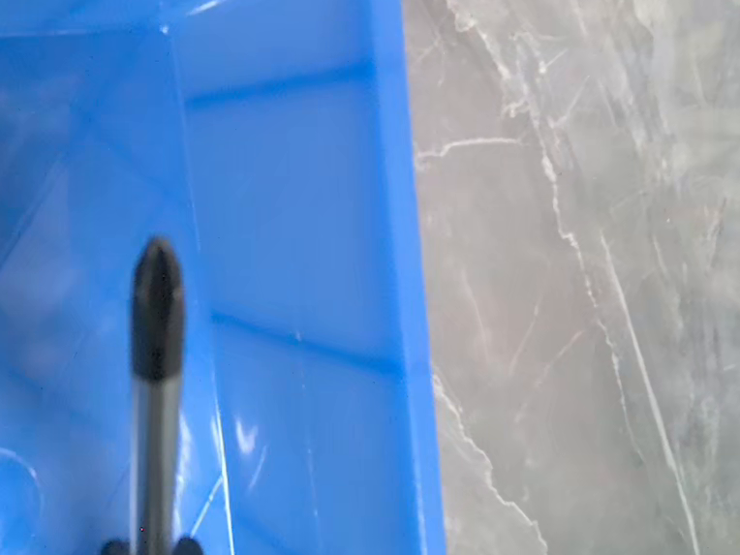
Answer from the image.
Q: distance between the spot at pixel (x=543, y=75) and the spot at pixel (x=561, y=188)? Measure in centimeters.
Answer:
4 centimeters.
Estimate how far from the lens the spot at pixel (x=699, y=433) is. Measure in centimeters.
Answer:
38 centimeters.
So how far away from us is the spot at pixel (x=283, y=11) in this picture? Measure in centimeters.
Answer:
11 centimeters.
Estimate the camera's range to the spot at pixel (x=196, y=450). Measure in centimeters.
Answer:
15 centimeters.
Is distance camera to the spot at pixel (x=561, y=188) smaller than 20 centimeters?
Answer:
No.
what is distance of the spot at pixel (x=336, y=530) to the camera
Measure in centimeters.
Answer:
14 centimeters.
